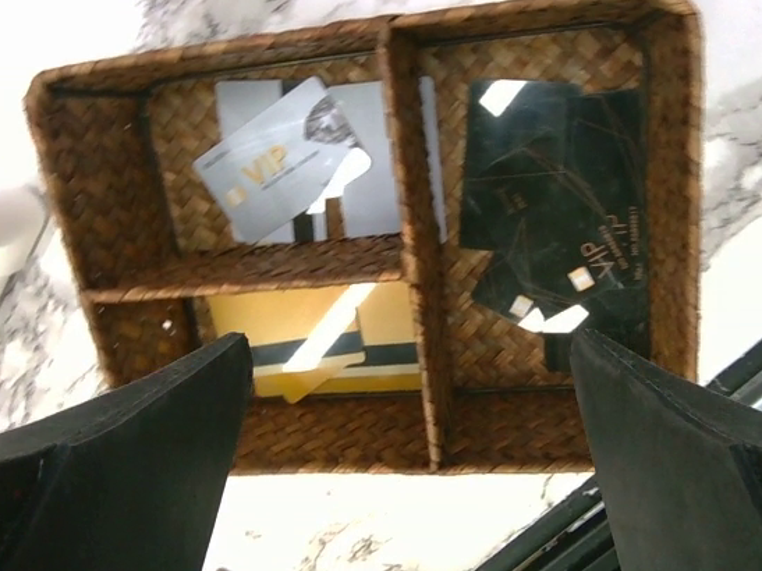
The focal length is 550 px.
In the gripper's forward direction, the gap from the tips to the woven basket at (x=672, y=212) measures 8 cm.
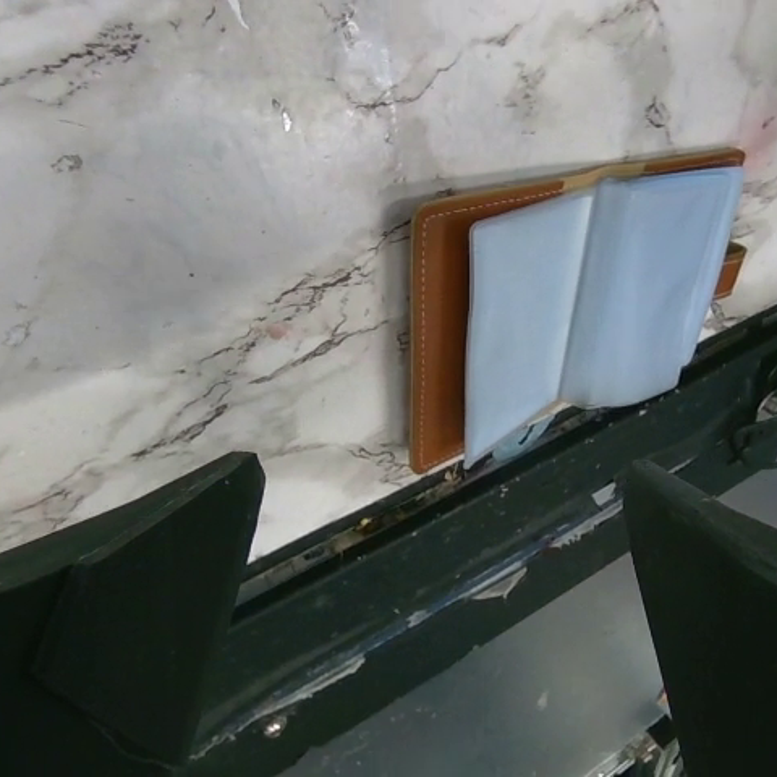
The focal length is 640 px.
In the gripper's forward direction, the gap from the tips to the card holder at (x=580, y=300) measures 10 cm.
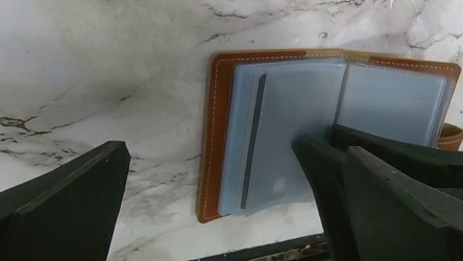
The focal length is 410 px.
In the gripper's forward direction, the gap from the tips to the dark strip at (x=252, y=143) measures 5 cm.
